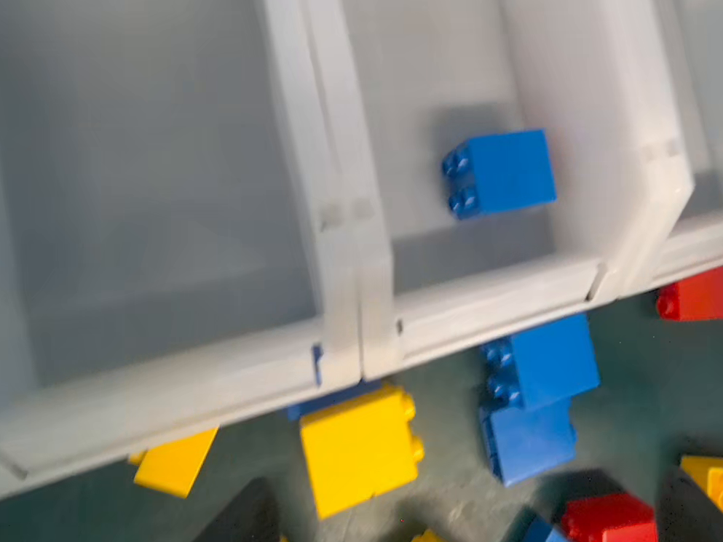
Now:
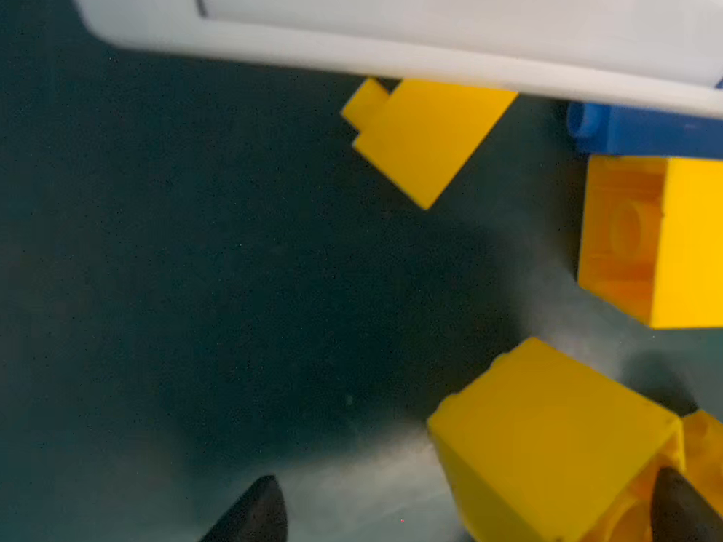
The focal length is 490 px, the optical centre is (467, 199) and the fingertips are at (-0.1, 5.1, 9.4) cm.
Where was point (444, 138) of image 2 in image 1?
[185, 461]
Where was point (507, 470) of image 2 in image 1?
out of view
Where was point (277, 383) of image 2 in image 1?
out of view
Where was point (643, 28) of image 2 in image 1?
[255, 386]
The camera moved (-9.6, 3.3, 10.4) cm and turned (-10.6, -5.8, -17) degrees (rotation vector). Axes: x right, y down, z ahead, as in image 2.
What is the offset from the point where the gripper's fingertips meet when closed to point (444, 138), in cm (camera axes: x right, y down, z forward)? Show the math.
Same point in image 1: (185, 461)
Lens distortion: small
Without the rotation = (185, 461) rotated by (10.6, 5.8, 17) degrees = (218, 270)
Parallax in x = 218 - 444 = -226 px
Pixels from centre = 218 - 467 = -249 px
Depth = (focal length * move right - pixels from centre * move ahead) / parallax = (490 * (-9.6) - (-249) * 10.4) / (-226) = (-4704 - (-2589.6)) / (-226) = -2114.4 / (-226) = 9.4 cm
Right of the camera = (x - centre x) * depth / focal length = (444 - 467) * 9.4 / 490 = -0.4 cm
Down from the camera = (y - centre y) * depth / focal length = (138 - 199) * 9.4 / 490 = -1.2 cm
From the fingertips = (right, down, depth) - fingertips = (-0.4, -1.2, 9.4) - (-0.1, 5.1, 9.4) = (-0.3, -6.3, 0.0) cm
Between the fingers? no
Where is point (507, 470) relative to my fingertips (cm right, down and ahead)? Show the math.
Same point in image 1: out of view, so can't triangulate
Depth ~ 9.1 cm
Right of the camera ~ 0.7 cm
Down from the camera ~ 4.7 cm
From the fingertips = (right, down, depth) - fingertips = (0.7, 4.7, 9.1) - (-0.1, 5.1, 9.4) = (0.8, -0.4, -0.3) cm
Between the fingers? yes
